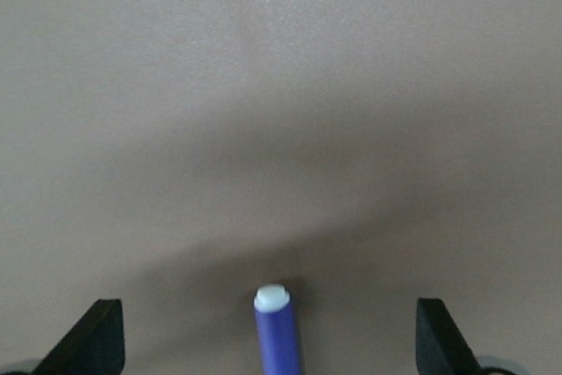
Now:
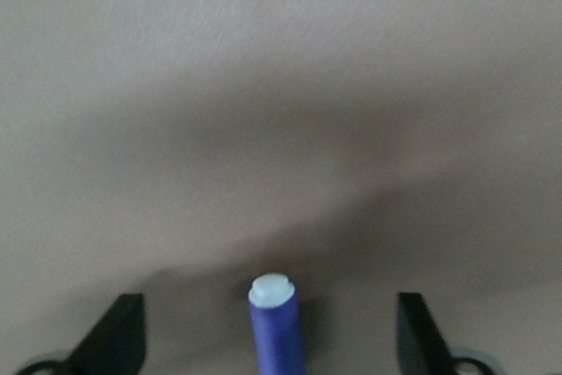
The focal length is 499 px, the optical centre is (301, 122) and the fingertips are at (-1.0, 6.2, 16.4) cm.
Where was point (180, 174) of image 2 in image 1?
[190, 195]
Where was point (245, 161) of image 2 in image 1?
[249, 184]
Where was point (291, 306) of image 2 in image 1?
[290, 310]
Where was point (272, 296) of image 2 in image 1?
[273, 302]
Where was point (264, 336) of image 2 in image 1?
[267, 336]
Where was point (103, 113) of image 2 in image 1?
[125, 147]
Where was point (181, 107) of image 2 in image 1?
[191, 141]
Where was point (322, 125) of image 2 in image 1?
[317, 154]
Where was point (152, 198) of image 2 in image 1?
[165, 214]
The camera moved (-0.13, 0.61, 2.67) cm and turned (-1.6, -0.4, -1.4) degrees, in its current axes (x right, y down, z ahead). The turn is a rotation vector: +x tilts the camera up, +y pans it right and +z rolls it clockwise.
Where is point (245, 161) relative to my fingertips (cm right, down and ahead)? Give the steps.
Match in image 1: (249, 184)
Lens distortion: small
Corrected for the turn = (249, 184) rotated by (1.6, 0.4, 1.4) degrees = (251, 169)
Shift in y = 169 - 161 = 8 px, too small to triangulate
Depth by eye ~ 15.5 cm
Right of the camera = (x - centre x) * depth / focal length = (245 - 301) * 15.5 / 499 = -1.7 cm
Down from the camera = (y - centre y) * depth / focal length = (161 - 122) * 15.5 / 499 = 1.2 cm
From the fingertips = (right, down, depth) - fingertips = (-1.7, 1.2, 15.5) - (-1.0, 6.2, 16.4) = (-0.7, -5.0, -0.9) cm
Between the fingers? no
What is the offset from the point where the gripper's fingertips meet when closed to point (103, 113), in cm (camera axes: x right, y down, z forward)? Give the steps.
Match in image 1: (125, 147)
Lens distortion: small
Corrected for the turn = (125, 147) rotated by (1.6, 0.4, 1.4) degrees = (129, 129)
Shift in x = 129 - 103 = 26 px
Pixels from centre = 129 - 301 = -172 px
Depth = (focal length * move right - pixels from centre * move ahead) / shift = (499 * (-0.13) - (-172) * 2.67) / 26 = (-64.87 - (-459.24)) / 26 = 394.37 / 26 = 15.2 cm
Right of the camera = (x - centre x) * depth / focal length = (103 - 301) * 15.2 / 499 = -6.0 cm
Down from the camera = (y - centre y) * depth / focal length = (113 - 122) * 15.2 / 499 = -0.3 cm
From the fingertips = (right, down, depth) - fingertips = (-6.0, -0.3, 15.2) - (-1.0, 6.2, 16.4) = (-5.0, -6.5, -1.2) cm
Between the fingers? no
